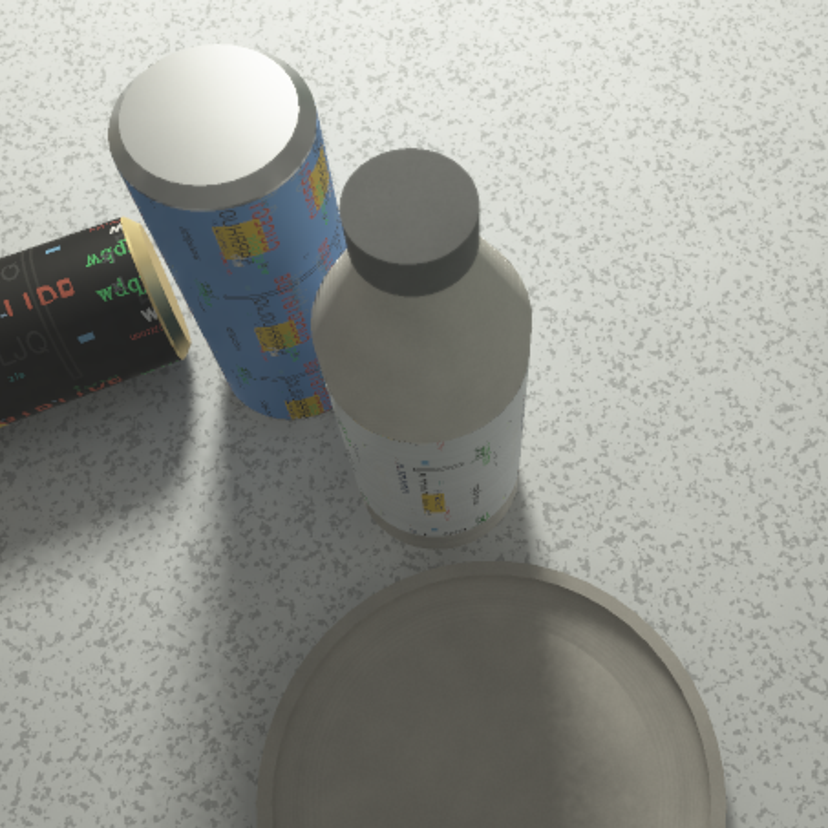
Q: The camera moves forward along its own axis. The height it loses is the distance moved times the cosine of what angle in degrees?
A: ~25°
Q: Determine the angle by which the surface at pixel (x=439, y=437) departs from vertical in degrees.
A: ~0°
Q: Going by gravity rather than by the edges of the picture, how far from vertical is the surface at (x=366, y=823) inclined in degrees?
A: ~90°
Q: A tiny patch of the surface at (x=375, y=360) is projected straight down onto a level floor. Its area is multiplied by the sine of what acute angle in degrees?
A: ~26°
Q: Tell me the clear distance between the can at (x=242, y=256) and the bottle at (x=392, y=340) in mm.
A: ~15 millimeters
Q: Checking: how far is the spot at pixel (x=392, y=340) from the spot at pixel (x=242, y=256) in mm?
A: ~60 millimeters
